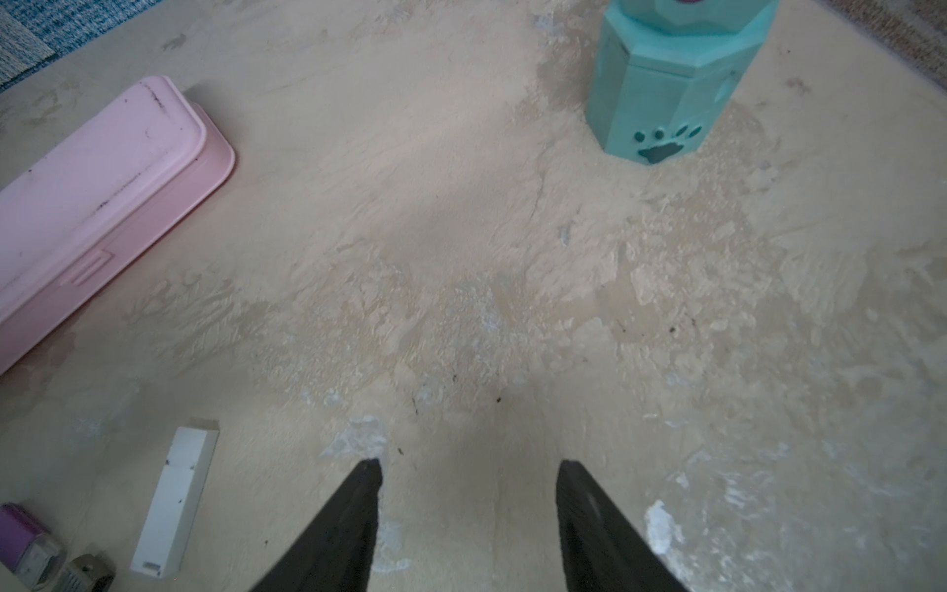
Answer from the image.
**Question:** Sideways move to line up with the teal paw-print container at pixel (666, 79), please. (Unit: centimetres) No need to be exact.
**Answer:** right by 8 cm

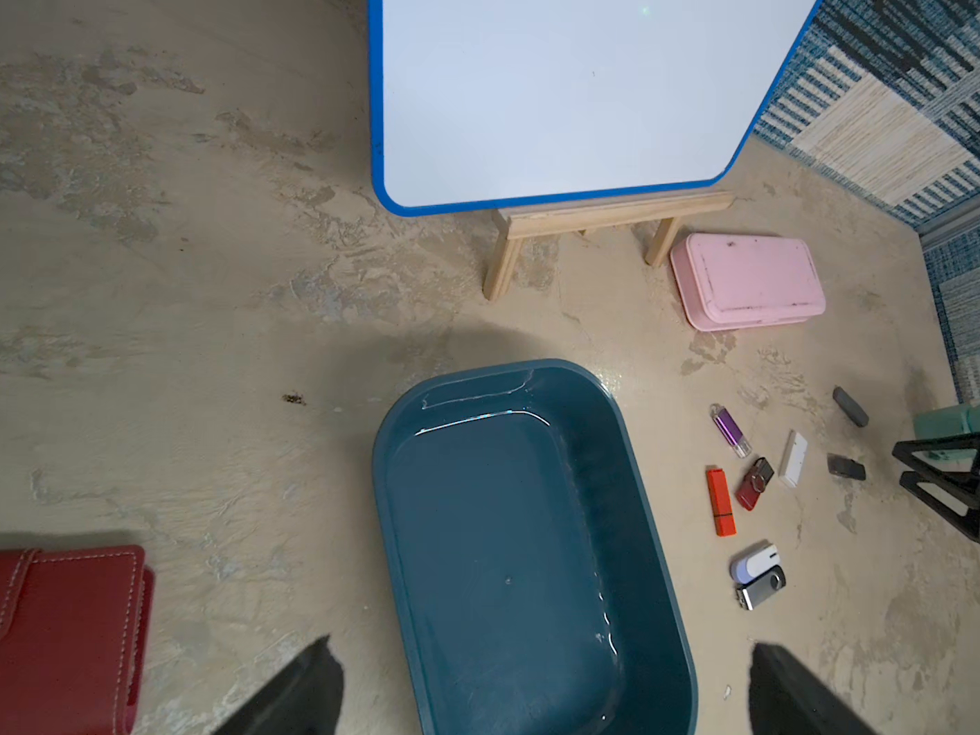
**Question:** Sideways move to line up with the red wallet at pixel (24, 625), please. (Unit: centimetres) No need to be exact.
**Answer:** left by 23 cm

